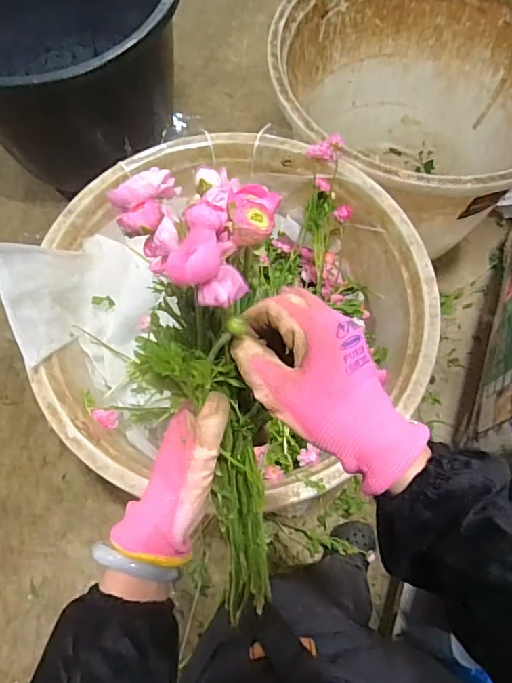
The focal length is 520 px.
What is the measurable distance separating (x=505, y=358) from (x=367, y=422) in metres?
0.995

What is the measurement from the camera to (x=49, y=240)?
3.228 ft

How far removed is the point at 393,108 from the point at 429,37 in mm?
229

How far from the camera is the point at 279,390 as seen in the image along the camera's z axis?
305 mm

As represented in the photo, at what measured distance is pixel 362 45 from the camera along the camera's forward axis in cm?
154.6

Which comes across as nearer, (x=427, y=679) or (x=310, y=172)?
(x=427, y=679)

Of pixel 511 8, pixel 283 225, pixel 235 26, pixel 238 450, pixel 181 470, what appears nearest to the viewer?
pixel 181 470

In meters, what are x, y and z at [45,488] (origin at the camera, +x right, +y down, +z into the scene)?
(-0.552, 0.387, 1.360)

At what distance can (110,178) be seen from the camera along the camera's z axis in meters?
1.043

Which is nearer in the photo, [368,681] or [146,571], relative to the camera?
[146,571]

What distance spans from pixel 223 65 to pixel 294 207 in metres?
1.151

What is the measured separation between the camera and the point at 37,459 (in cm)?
139.9

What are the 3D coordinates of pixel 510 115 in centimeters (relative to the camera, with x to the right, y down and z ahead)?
(73.5, -65.1, 149.5)

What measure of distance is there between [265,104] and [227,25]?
47.8cm

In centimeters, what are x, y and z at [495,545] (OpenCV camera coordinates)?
(13.3, 11.3, 28.8)

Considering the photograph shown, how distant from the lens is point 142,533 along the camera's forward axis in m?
0.360

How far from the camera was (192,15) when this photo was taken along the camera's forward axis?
2104 mm

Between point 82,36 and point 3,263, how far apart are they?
1.218 m

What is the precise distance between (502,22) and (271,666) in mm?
1652

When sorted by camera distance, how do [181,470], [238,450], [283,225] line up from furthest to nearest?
[283,225]
[238,450]
[181,470]

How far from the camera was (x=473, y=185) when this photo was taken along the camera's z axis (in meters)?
1.066

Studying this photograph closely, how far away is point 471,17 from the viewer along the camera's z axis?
145.9 cm

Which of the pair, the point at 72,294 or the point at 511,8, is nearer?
the point at 72,294
